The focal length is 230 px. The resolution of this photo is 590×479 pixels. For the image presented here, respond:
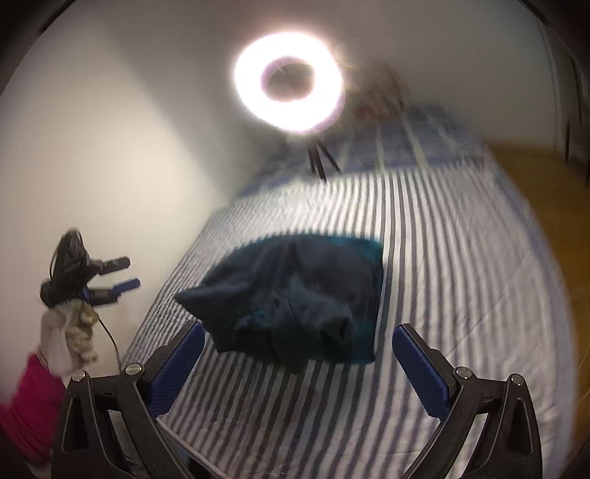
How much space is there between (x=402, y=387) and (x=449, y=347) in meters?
0.08

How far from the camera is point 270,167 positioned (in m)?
1.04

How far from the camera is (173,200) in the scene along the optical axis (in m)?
0.72

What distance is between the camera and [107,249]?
0.51 metres

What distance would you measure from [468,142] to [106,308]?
1329mm

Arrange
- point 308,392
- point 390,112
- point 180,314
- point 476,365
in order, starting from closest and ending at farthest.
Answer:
point 476,365
point 308,392
point 180,314
point 390,112

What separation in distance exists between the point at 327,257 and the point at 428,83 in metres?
1.74

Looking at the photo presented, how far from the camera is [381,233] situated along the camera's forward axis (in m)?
0.44

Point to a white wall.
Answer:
[111, 147]

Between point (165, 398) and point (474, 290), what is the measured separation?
383mm

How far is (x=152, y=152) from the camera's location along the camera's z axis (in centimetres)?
63.9

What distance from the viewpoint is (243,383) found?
32.3 centimetres

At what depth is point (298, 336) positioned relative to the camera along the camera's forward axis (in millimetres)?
237

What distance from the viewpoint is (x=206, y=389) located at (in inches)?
13.19

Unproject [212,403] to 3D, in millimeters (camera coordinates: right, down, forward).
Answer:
(-144, 255, 311)

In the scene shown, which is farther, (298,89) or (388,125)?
(388,125)

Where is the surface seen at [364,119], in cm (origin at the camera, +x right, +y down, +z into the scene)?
(35.3, -69.9, 98.3)

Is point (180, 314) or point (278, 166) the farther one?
point (278, 166)
